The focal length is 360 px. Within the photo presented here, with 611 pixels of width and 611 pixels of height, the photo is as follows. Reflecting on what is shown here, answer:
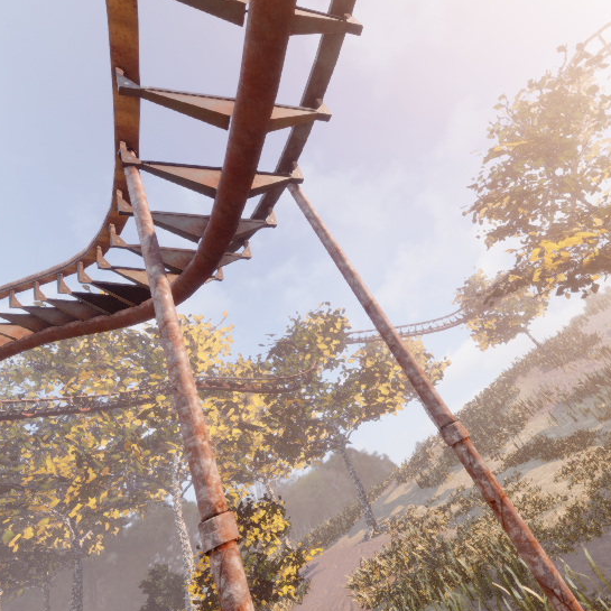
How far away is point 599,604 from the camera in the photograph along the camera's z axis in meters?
9.61

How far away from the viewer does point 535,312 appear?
1611 inches

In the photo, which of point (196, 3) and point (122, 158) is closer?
point (196, 3)

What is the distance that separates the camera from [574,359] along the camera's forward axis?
3611cm

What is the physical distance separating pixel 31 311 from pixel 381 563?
21803 mm

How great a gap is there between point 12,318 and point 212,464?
806 centimetres

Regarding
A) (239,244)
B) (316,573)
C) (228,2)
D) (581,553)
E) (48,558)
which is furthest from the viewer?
(48,558)

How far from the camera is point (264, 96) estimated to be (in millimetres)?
3047

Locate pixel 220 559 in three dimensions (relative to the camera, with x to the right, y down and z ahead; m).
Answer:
(-0.45, 1.33, 1.92)

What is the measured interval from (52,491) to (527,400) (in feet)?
151

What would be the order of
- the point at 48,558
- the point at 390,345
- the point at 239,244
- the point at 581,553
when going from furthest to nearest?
1. the point at 48,558
2. the point at 581,553
3. the point at 239,244
4. the point at 390,345

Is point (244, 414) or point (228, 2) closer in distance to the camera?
point (228, 2)

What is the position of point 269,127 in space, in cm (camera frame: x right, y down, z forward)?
(-38, -186, 364)

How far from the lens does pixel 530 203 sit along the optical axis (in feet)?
70.3

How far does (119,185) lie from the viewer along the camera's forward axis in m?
4.38

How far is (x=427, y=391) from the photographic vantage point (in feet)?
10.9

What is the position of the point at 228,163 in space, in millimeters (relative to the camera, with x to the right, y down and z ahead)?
(-809, -1473, 3611)

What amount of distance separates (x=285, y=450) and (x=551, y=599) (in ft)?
115

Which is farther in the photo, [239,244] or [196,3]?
[239,244]

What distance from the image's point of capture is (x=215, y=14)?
2.74 meters

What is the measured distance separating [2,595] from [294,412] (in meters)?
54.9

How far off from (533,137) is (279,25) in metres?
19.2

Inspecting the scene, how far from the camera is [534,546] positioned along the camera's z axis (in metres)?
2.70
